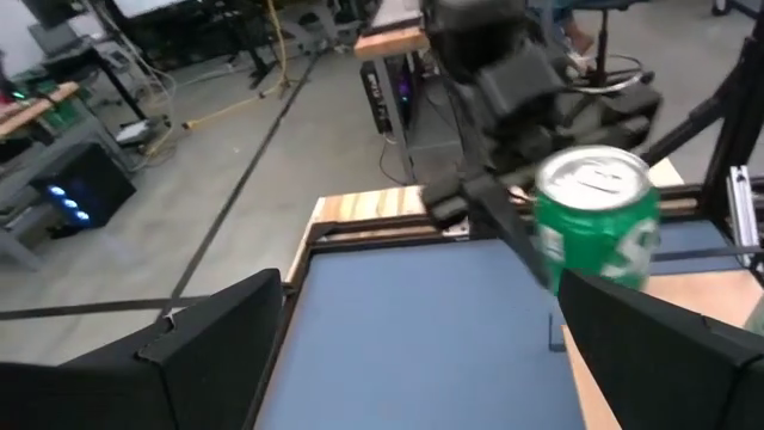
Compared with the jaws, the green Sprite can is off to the right.
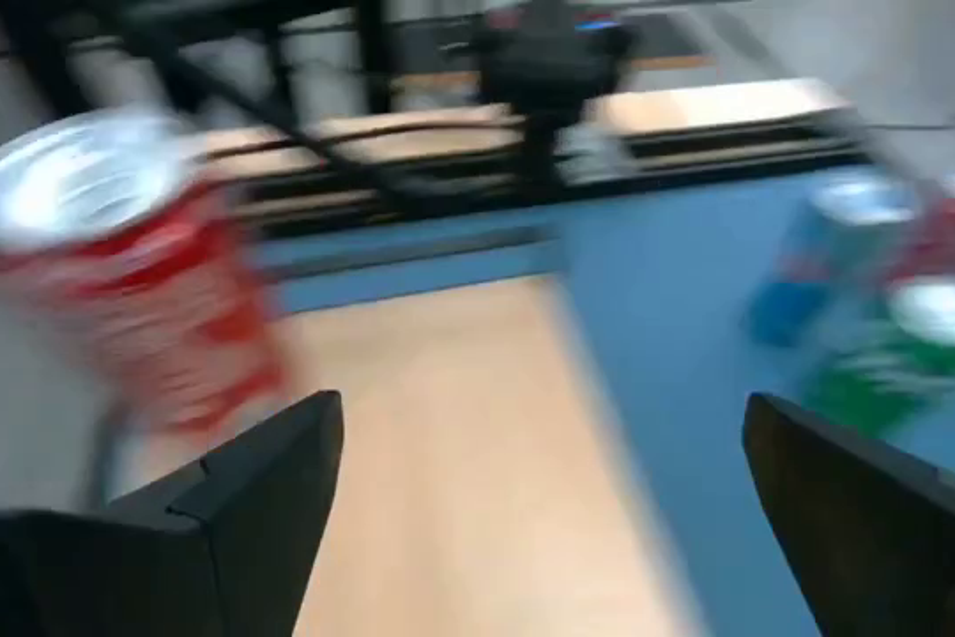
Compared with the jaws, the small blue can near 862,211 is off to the right.
